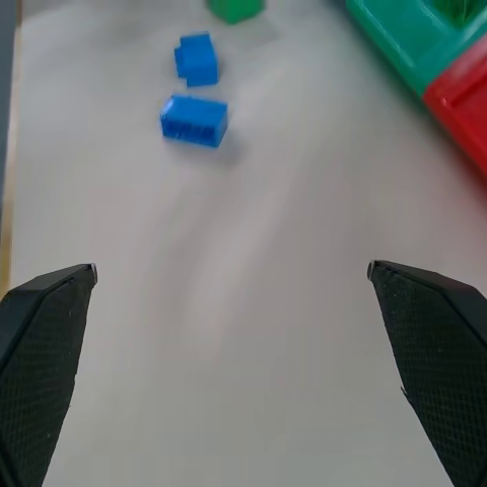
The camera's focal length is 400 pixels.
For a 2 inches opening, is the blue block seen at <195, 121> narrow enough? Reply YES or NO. YES
